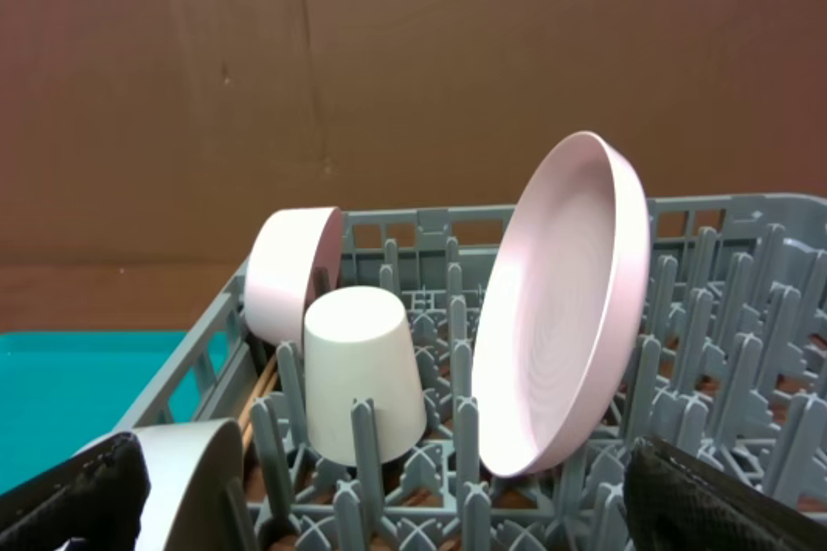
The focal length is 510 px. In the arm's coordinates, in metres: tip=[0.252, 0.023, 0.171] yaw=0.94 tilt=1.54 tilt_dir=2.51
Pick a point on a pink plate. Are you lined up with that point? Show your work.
Pink plate: at (562, 311)
Going straight down, the gripper lands: below the image
Gap right in the image ~ 0.097 m
Gap up in the image ~ 0.184 m
Image right, in the arm's axes = (cos(yaw), sin(yaw)) = (cos(0.94), sin(0.94)) = (0.590, 0.808)
Image up, in the arm's axes = (-sin(yaw), cos(yaw)) = (-0.808, 0.590)
Move = gap right * image right + gap up * image up = 0.097 * (0.590, 0.808) + 0.184 * (-0.808, 0.590) = (-0.091, 0.187) m
Goal = tip + move = (0.252, 0.023) + (-0.091, 0.187) = (0.161, 0.210) m
Distance to move = sqrt((-0.091)**2 + 0.187**2) = 0.208 m
Lined up (within 0.02 m)? 0.208 >= 0.02, so no
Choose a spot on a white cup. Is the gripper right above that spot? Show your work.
White cup: at (362, 367)
Going straight down, the gripper lands: below the image
Gap right in the image ~ -0.018 m
Gap up in the image ~ 0.147 m
Image right, in the arm's axes = (cos(yaw), sin(yaw)) = (cos(0.94), sin(0.94)) = (0.590, 0.808)
Image up, in the arm's axes = (-sin(yaw), cos(yaw)) = (-0.808, 0.590)
Move = gap right * image right + gap up * image up = -0.018 * (0.590, 0.808) + 0.147 * (-0.808, 0.590) = (-0.129, 0.072) m
Goal = tip + move = (0.252, 0.023) + (-0.129, 0.072) = (0.123, 0.095) m
Distance to move = sqrt((-0.129)**2 + 0.072**2) = 0.148 m
Lined up (within 0.02 m)? 0.148 >= 0.02, so no
